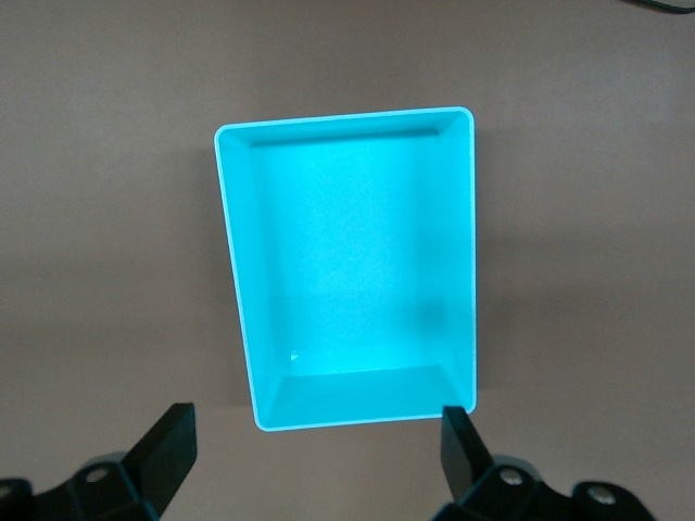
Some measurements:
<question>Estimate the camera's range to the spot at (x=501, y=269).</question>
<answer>It's 459 millimeters away.</answer>
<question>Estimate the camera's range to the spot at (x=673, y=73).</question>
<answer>It's 416 millimeters away.</answer>
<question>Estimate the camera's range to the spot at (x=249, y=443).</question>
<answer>It's 500 millimeters away.</answer>
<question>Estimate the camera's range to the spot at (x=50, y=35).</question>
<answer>It's 399 millimeters away.</answer>
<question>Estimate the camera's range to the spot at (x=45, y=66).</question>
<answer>It's 404 millimeters away.</answer>
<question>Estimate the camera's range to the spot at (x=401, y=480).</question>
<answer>It's 514 millimeters away.</answer>
